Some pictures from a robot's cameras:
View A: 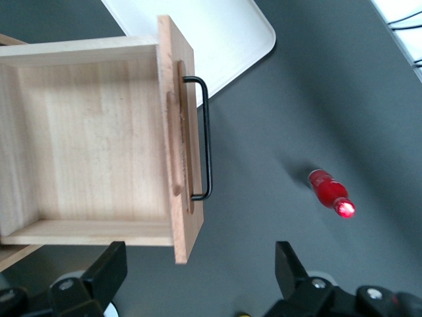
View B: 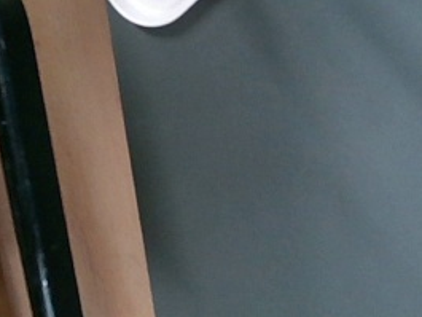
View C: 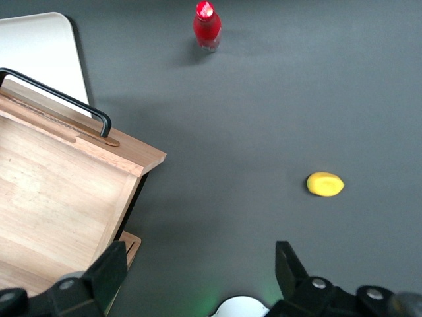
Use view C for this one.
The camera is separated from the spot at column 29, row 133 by 0.413 m.
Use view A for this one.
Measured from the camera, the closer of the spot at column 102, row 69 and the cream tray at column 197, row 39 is the spot at column 102, row 69.
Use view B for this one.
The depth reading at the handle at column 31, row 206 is 0.143 m.
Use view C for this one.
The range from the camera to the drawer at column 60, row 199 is 0.430 m.
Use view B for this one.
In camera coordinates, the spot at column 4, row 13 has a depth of 0.135 m.
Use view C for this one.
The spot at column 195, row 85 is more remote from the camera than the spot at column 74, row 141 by 0.273 m.
